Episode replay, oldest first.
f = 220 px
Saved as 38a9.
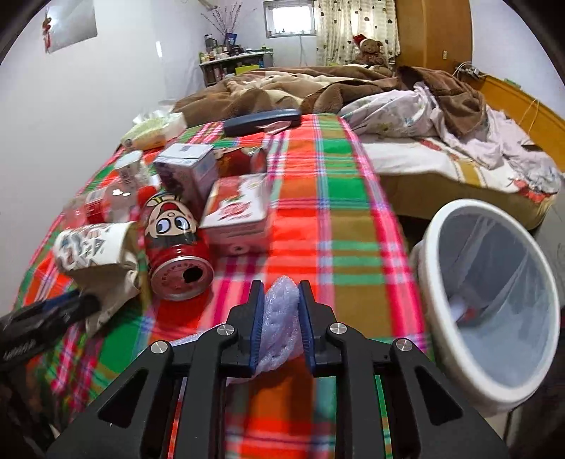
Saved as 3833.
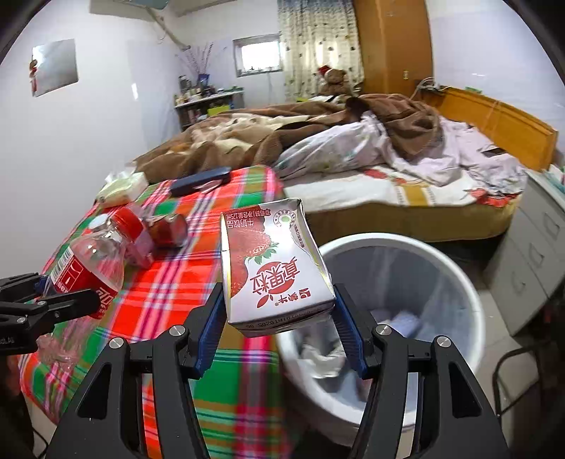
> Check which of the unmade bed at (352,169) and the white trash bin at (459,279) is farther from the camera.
unmade bed
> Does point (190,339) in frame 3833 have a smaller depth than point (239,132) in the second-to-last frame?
Yes
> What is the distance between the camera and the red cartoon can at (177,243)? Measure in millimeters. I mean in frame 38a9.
135
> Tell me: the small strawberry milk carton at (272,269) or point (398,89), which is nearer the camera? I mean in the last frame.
small strawberry milk carton at (272,269)
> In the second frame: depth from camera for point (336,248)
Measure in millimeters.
267
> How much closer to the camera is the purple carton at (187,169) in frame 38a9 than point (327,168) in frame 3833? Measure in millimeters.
506
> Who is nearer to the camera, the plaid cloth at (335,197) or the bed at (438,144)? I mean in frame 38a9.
plaid cloth
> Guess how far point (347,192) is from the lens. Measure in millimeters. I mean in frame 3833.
598
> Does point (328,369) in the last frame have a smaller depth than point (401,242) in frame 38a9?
No
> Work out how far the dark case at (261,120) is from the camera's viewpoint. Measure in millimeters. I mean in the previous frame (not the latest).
346
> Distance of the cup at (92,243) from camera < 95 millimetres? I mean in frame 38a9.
No
